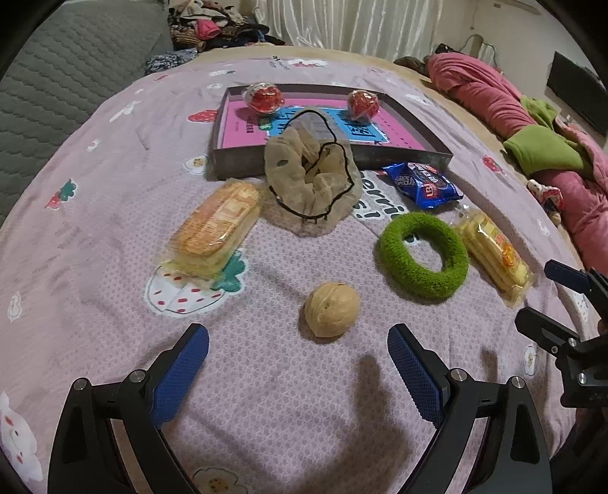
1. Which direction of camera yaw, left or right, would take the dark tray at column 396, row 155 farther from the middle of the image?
left
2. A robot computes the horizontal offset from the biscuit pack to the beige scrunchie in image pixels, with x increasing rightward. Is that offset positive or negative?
positive
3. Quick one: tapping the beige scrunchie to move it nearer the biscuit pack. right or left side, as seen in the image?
right
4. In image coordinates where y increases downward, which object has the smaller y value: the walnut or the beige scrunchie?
the beige scrunchie
